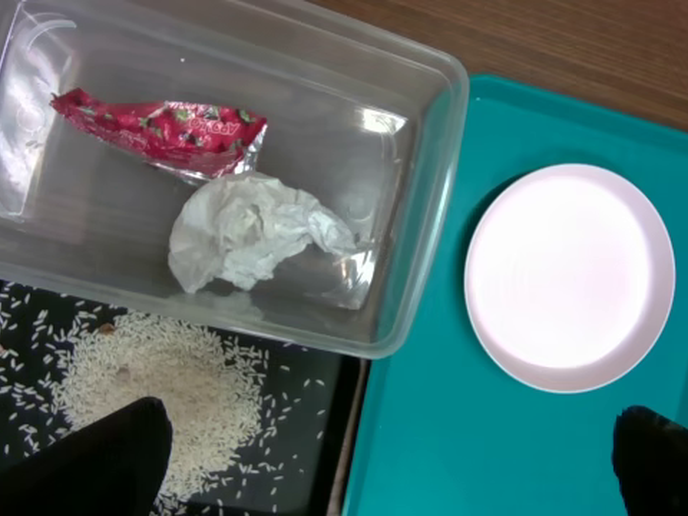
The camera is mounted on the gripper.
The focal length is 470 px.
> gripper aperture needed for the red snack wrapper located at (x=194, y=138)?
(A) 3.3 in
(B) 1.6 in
B
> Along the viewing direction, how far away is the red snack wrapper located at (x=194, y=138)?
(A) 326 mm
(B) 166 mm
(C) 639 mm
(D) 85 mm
A
